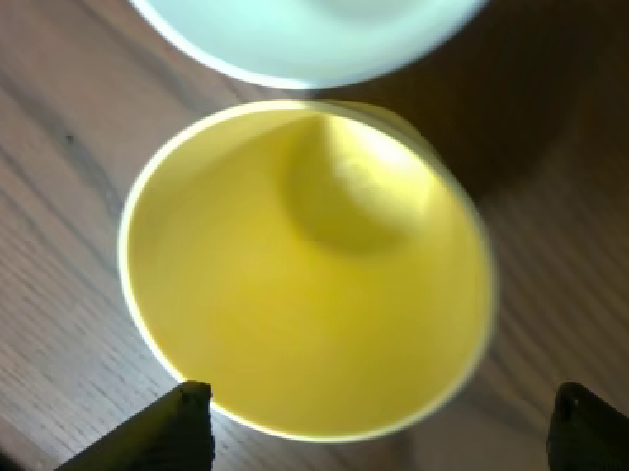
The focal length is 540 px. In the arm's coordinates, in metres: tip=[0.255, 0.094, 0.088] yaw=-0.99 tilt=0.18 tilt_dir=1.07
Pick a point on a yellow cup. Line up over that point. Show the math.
Yellow cup: pixel (307, 273)
Where the gripper would land: (392, 237)
Offset right in the image ≈ -0.027 m
Offset up in the image ≈ -0.008 m
Image right, in the arm's axes = (cos(yaw), sin(yaw)) = (cos(-0.99), sin(-0.99)) = (0.549, -0.836)
Image up, in the arm's axes = (-sin(yaw), cos(yaw)) = (0.836, 0.549)
Move = offset right × image right + offset up × image up = -0.027 × (0.549, -0.836) + (-0.008) × (0.836, 0.549) = (-0.022, 0.018) m
Target = tip + move = (0.255, 0.094) + (-0.022, 0.018) = (0.233, 0.112) m
Length of the move = √((-0.022)² + 0.018²) = 0.028 m
Already lined up (within 0.02 m)? 0.028 ≥ 0.02, so no
